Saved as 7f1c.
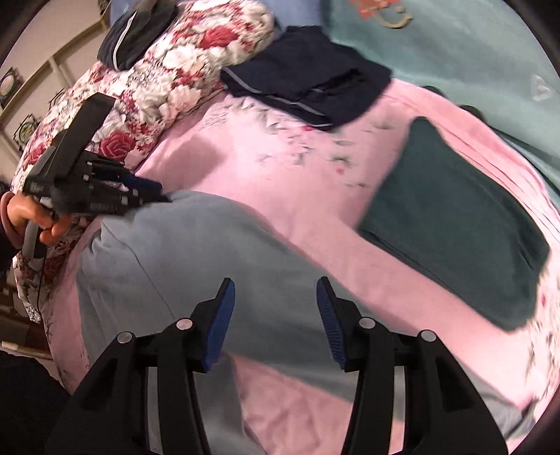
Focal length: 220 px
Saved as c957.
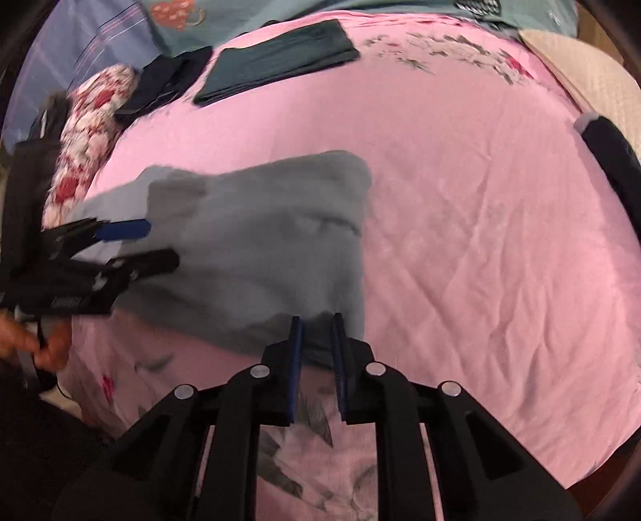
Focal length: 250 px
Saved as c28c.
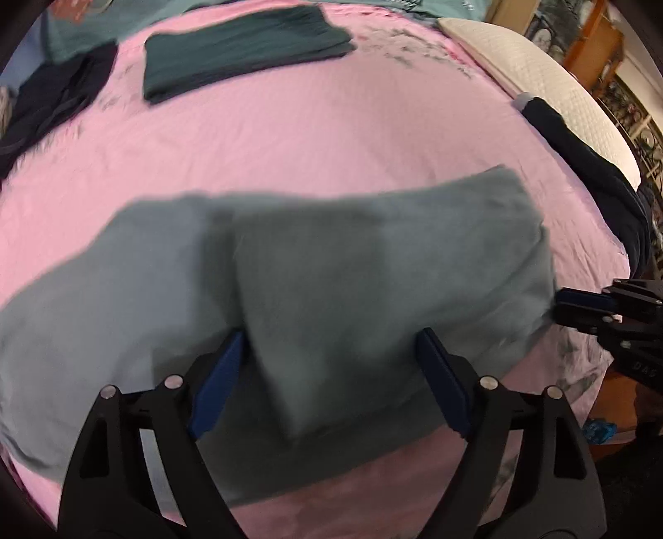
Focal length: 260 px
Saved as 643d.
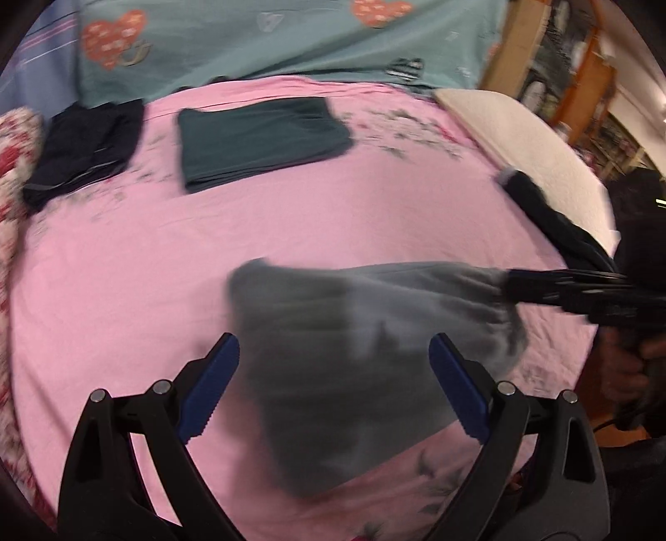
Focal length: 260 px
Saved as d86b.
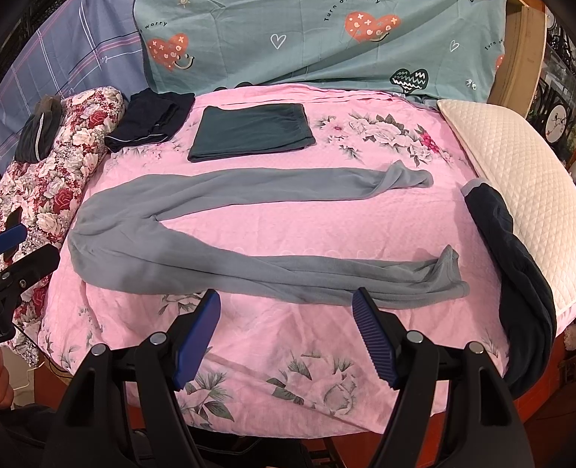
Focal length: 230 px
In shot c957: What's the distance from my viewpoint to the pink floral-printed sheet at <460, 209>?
The depth is 148 millimetres.

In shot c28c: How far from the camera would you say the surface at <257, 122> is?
Around 181 millimetres.

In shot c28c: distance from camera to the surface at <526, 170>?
It's about 223 millimetres away.

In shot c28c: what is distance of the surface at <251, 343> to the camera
About 110 millimetres from the camera.

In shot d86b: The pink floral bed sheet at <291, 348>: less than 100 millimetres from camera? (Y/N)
N

